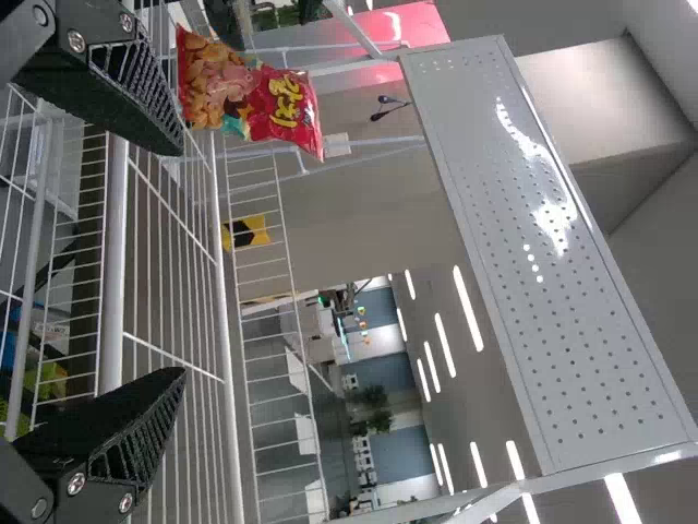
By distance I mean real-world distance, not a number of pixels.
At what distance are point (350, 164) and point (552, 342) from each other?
4.872 feet

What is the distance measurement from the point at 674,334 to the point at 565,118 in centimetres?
122.3

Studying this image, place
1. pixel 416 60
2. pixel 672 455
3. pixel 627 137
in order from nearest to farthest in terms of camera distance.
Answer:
pixel 672 455
pixel 416 60
pixel 627 137

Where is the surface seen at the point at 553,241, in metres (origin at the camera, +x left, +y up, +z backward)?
(-0.278, 0.025, -0.596)

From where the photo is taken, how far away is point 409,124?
197.0cm

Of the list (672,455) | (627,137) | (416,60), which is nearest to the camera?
(672,455)

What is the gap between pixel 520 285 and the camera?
22.48 inches

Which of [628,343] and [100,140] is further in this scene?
[100,140]

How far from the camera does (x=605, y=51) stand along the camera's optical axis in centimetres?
205.2

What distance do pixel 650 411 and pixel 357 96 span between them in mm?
1875

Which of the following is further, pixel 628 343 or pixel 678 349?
pixel 678 349

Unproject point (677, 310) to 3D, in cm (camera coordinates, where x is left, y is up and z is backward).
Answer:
(-159.3, -25.2, -209.3)

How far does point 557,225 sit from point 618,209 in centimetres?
202.1

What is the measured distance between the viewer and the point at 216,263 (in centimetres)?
60.5

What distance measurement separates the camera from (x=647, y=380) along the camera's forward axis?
0.52m

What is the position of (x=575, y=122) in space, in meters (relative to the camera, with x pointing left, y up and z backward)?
(-0.984, 0.609, -1.897)

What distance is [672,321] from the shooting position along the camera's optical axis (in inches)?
84.00

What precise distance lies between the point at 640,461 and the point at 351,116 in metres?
1.82

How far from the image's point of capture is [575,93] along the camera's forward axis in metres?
1.96

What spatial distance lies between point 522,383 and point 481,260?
168 mm

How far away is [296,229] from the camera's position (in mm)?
1824

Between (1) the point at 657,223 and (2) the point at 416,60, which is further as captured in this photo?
(1) the point at 657,223

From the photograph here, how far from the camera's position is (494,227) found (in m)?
0.61
